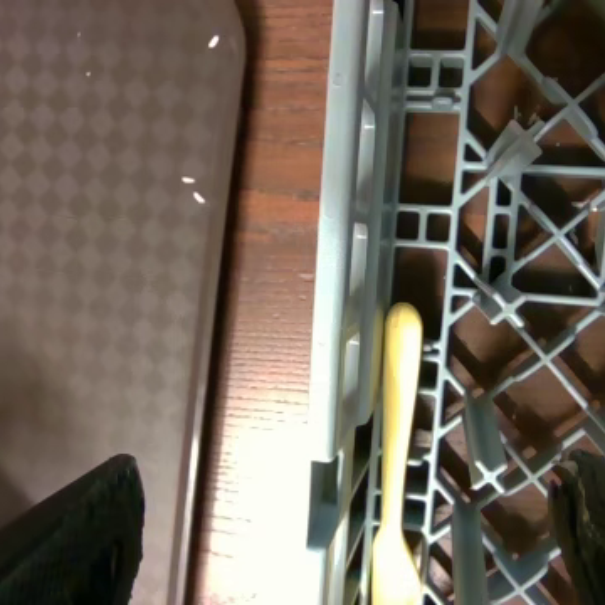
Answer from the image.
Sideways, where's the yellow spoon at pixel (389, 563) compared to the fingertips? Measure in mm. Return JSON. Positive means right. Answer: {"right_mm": 22}
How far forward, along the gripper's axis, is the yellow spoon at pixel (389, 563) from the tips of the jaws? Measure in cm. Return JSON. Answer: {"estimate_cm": 11.3}
